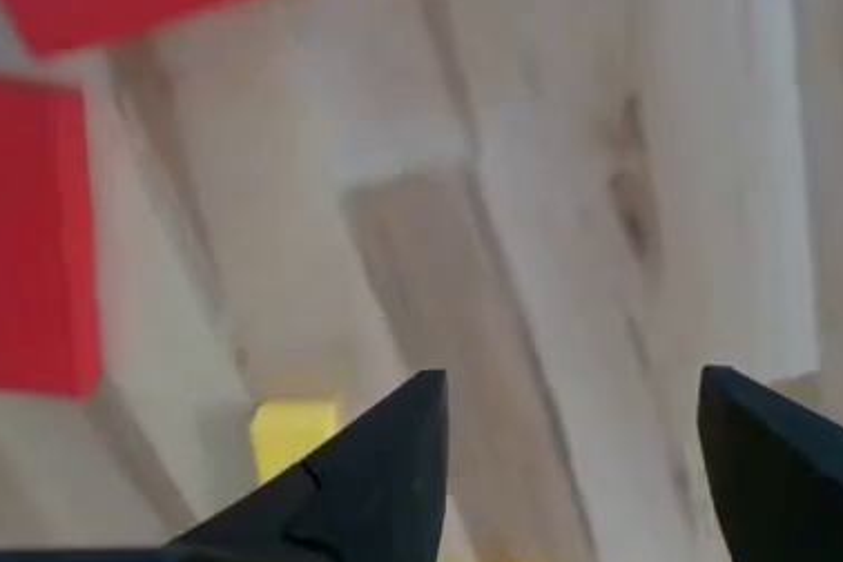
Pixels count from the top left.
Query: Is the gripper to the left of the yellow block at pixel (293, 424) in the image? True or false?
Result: False
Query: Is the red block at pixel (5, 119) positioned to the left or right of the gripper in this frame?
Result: left
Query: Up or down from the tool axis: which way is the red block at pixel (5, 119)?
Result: up
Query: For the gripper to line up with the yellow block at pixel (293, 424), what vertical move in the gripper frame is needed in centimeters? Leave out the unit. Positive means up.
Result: -6.8
